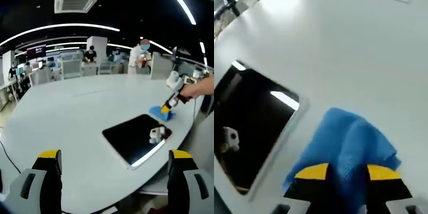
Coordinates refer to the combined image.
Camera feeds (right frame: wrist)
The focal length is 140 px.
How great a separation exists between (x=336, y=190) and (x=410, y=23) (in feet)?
0.994

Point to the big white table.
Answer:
(419,61)

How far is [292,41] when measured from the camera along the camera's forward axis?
0.784 ft

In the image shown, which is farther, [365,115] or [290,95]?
[290,95]

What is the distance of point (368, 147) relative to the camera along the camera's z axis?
0.342ft

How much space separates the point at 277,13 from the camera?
345 mm

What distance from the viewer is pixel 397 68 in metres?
0.160

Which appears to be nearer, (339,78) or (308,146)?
(308,146)

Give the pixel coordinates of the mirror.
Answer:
(248, 120)

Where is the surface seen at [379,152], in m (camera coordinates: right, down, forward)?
(0.047, 0.038, 0.102)

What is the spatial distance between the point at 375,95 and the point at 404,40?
125mm

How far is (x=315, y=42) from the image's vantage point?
0.724 ft

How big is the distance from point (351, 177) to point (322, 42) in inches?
7.97

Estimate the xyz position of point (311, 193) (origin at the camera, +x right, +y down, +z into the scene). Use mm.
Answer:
(-8, 51, 71)

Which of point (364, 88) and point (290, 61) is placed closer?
point (364, 88)

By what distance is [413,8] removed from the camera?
22.2 cm

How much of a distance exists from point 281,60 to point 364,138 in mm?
186

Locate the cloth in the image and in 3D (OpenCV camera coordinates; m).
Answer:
[347, 142], at (0.021, 0.030, 0.111)

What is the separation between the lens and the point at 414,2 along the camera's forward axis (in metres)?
0.236

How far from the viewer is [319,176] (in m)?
0.088
